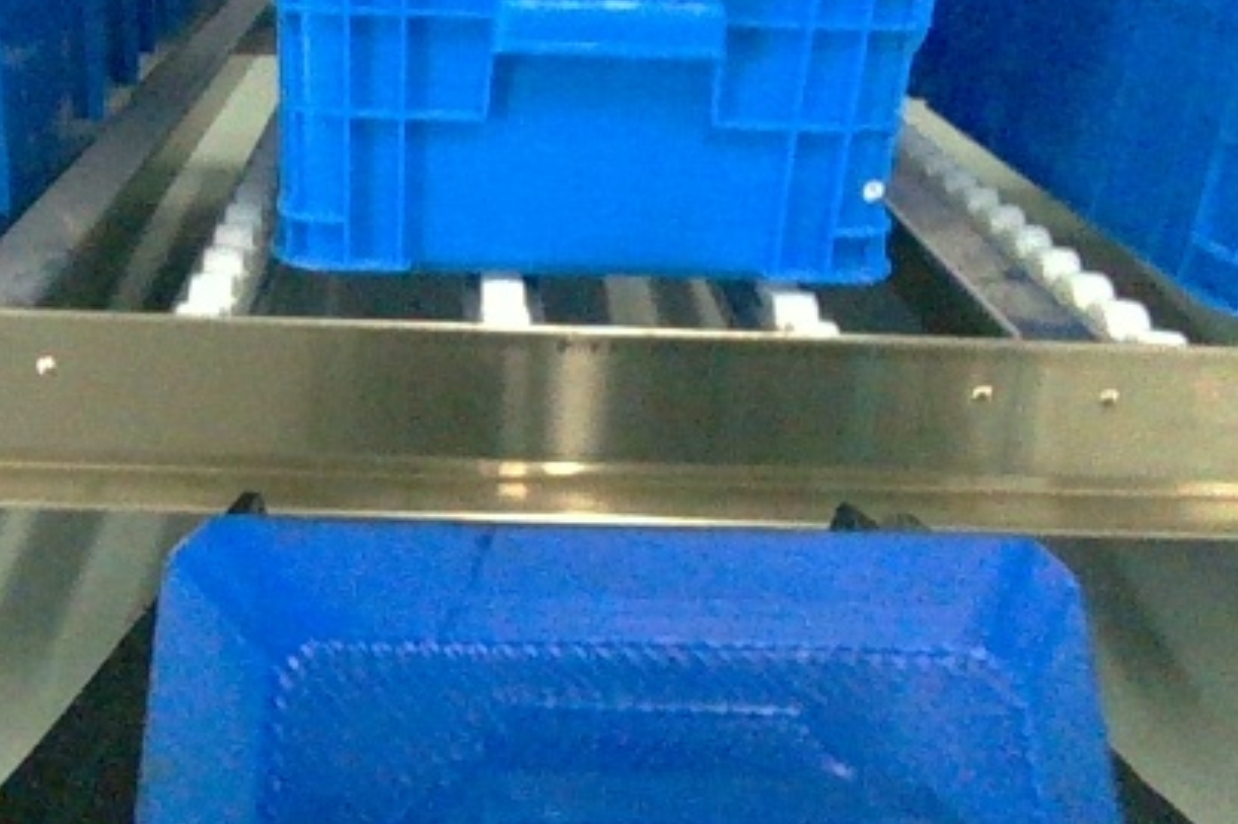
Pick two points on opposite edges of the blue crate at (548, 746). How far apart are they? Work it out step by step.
Real span ≈ 4.9 cm
Opposite edges: (147, 746), (1105, 746)
Span in pixels = 1105 - 147 = 958 px
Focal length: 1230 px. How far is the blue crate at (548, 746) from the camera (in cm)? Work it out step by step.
Distance = focal length · real span / span in pixels = 1230 · 4.9 / 958 = 6.3 cm
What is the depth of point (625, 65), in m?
0.568
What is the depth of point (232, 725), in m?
0.065
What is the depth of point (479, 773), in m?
0.065
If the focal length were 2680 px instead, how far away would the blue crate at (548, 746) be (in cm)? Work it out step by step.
Distance = focal length · real span / span in pixels = 2680 · 4.9 / 958 = 13.7 cm
